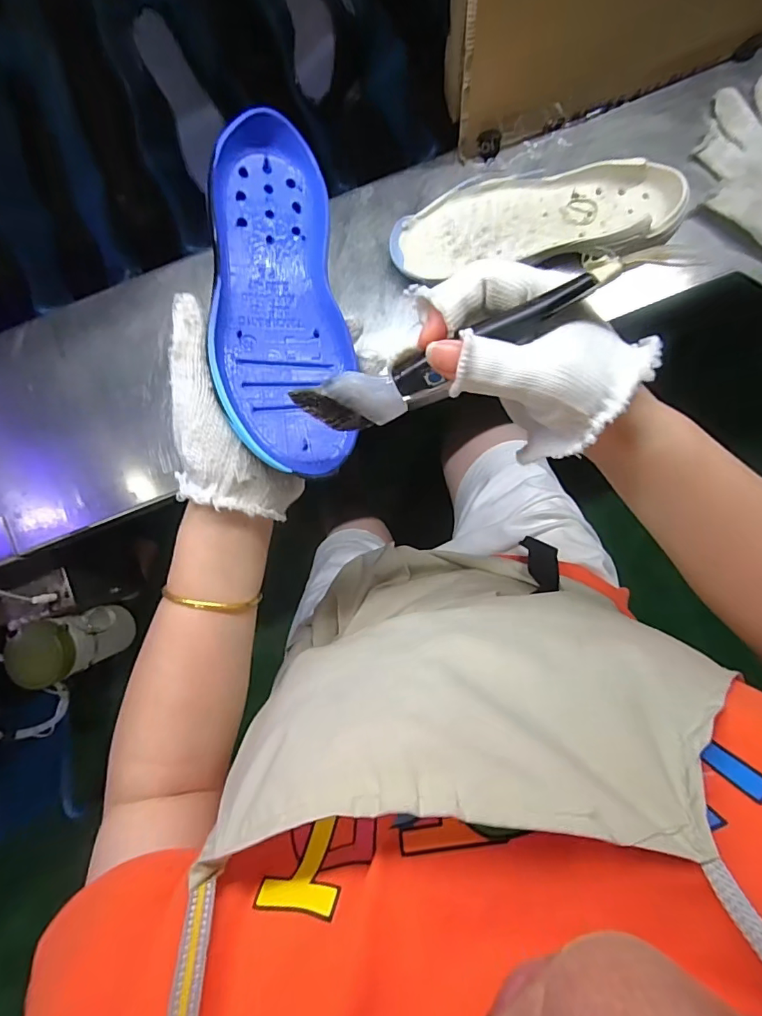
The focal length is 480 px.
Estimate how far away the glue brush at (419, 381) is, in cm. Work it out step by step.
Edge pixels: (302, 411), (623, 269)
Real size across the view ~ 17.4 cm
Apparent size = sqrt((623 - 302)**2 + (411 - 269)**2) = 351 px
Depth = focal length * real size / apparent size = 480 * 17.4 / 351 = 23.8 cm
